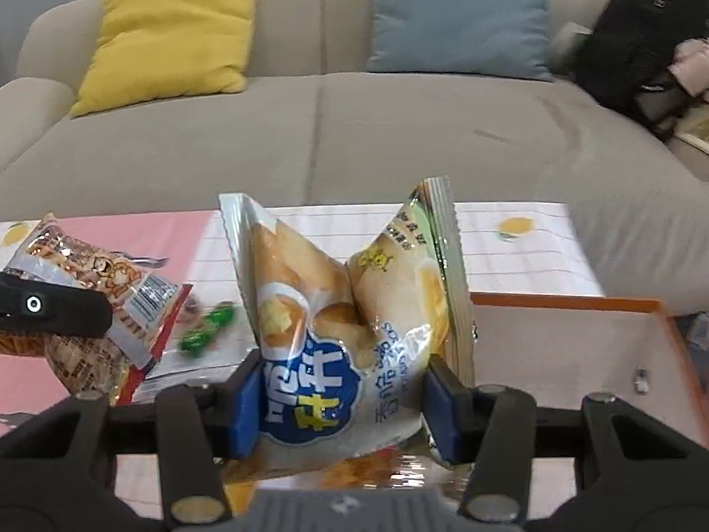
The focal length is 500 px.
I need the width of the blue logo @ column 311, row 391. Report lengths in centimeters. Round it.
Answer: About 2 cm
